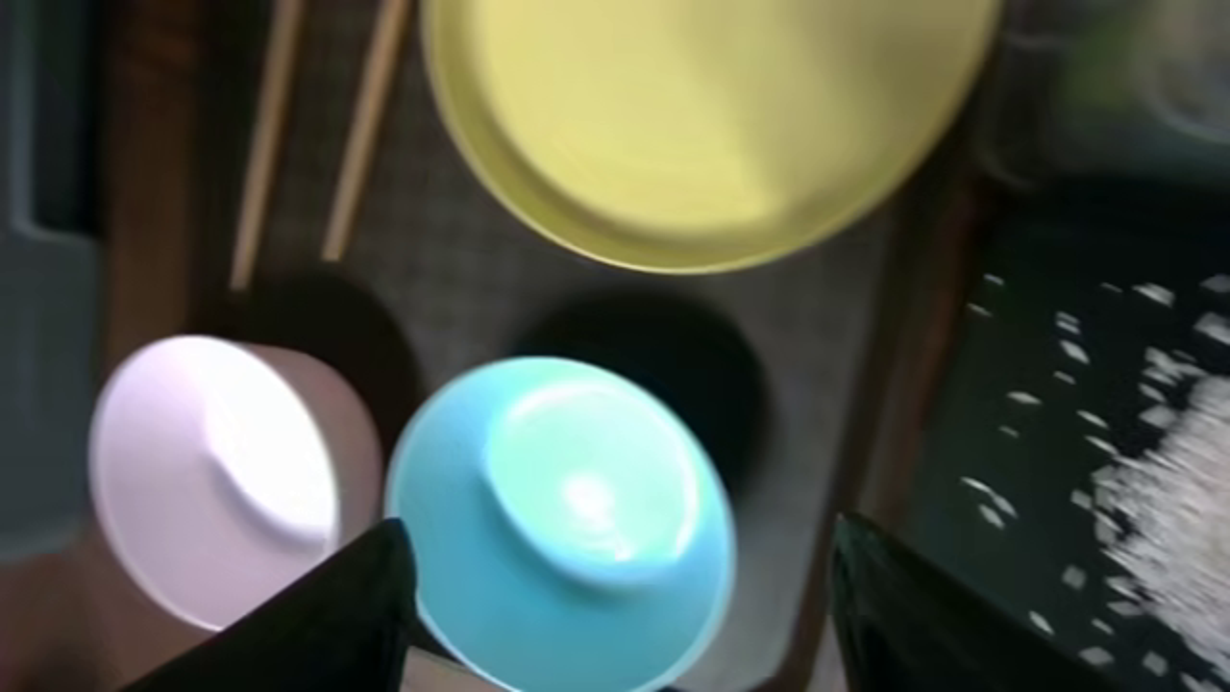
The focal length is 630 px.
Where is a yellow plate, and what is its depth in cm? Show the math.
Location: (685, 131)
Endpoints: (452, 136), (938, 136)
Size in pixels = 938 - 452 = 486 px
Physical size ~ 16.4 cm
Depth = focal length * physical size / size in pixels = 630 * 16.4 / 486 = 21.3 cm
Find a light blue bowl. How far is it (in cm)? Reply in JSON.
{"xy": [558, 498], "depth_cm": 25.2}
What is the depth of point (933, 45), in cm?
19.2
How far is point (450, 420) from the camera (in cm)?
22.1
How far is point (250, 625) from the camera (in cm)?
6.5
